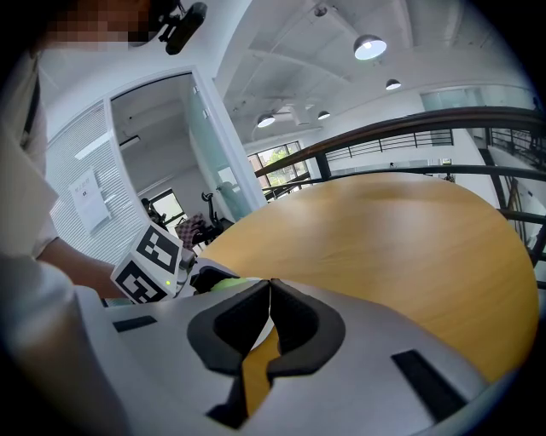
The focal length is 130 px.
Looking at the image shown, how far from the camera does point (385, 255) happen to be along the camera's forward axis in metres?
0.17

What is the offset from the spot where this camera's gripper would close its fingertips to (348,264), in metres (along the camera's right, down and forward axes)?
(0.141, 0.039, 0.092)

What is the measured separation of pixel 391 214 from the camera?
24.9 cm

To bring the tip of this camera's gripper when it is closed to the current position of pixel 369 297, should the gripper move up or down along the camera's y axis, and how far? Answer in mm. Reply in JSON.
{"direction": "down", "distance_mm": 63}

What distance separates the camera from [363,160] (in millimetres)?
5179

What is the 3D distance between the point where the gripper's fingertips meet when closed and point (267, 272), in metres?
0.18

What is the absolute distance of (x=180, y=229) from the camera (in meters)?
2.26

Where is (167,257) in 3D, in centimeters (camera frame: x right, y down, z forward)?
(-12.6, 5.4, 12.3)

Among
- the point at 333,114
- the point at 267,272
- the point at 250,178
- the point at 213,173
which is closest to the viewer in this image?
the point at 267,272

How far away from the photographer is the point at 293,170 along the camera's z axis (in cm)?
626.1

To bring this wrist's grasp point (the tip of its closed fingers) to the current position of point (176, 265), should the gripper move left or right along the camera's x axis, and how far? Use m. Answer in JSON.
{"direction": "left", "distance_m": 0.110}

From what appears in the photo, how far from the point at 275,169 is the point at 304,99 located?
5.76 meters

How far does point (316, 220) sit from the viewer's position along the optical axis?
15.49 inches

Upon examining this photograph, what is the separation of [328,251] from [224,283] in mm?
211

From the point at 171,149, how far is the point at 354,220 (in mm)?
4645

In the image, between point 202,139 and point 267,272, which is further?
point 202,139

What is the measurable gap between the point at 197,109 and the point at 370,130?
5.800 ft

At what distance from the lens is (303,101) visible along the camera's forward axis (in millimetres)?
3867

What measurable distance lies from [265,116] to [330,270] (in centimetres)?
404.0

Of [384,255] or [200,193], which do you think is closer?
[384,255]

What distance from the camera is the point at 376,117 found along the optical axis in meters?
3.76

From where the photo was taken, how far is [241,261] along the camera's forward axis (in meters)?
0.35

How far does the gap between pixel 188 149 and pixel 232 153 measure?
3311mm

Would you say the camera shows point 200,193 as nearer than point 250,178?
No

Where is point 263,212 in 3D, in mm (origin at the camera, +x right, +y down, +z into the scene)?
(-54, -3, 720)

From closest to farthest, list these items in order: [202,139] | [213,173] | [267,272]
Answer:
1. [267,272]
2. [202,139]
3. [213,173]

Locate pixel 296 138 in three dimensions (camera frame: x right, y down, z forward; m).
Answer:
(1.234, -3.885, 6.043)
